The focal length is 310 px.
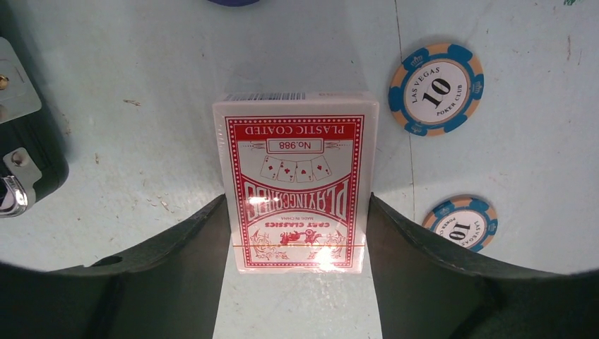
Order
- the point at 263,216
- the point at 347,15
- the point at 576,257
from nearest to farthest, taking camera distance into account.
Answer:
the point at 347,15, the point at 263,216, the point at 576,257

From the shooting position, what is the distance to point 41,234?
172 mm

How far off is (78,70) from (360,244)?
0.149 meters

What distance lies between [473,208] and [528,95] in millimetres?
60

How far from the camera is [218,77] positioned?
13.2 cm

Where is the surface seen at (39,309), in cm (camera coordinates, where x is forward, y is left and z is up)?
(4.2, 3.7, -2.0)

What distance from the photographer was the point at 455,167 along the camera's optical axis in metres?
0.149

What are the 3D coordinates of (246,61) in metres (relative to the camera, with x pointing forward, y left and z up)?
(0.128, 0.024, 0.046)

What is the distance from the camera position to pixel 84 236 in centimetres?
17.2

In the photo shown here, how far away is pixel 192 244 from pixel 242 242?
58 mm

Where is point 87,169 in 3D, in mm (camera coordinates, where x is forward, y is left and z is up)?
(153, 109, 0)

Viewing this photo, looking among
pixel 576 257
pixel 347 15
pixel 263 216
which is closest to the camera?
pixel 347 15

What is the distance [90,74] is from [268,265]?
4.69 inches

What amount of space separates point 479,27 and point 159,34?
130mm

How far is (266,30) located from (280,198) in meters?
0.070

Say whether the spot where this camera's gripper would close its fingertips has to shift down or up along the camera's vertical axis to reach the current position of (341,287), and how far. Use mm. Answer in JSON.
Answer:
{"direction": "down", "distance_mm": 56}

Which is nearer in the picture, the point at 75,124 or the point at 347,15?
the point at 347,15

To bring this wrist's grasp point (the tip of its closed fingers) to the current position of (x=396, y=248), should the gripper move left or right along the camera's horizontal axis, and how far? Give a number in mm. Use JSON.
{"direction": "right", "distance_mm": 33}

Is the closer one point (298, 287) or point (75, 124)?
point (75, 124)

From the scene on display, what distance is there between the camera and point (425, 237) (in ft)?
0.308

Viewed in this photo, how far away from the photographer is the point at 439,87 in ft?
0.430

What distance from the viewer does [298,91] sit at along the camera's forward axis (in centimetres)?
13.4

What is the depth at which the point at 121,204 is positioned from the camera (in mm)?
162

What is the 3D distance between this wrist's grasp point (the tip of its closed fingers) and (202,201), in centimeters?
5.2

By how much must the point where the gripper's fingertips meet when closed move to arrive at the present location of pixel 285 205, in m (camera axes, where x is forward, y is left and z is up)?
(-0.012, 0.006, 0.000)

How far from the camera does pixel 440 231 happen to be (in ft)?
0.544

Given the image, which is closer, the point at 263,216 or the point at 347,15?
the point at 347,15
